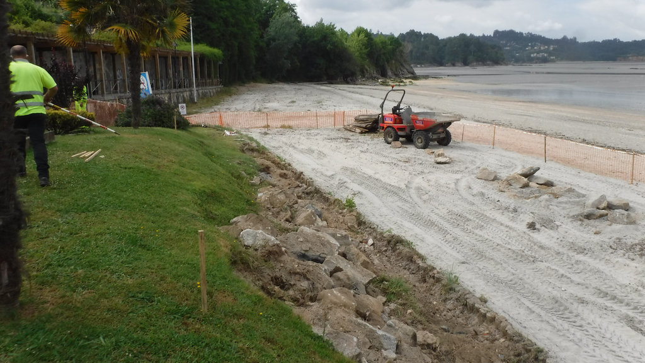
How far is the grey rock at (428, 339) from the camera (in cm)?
687.9
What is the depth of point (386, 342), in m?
6.129
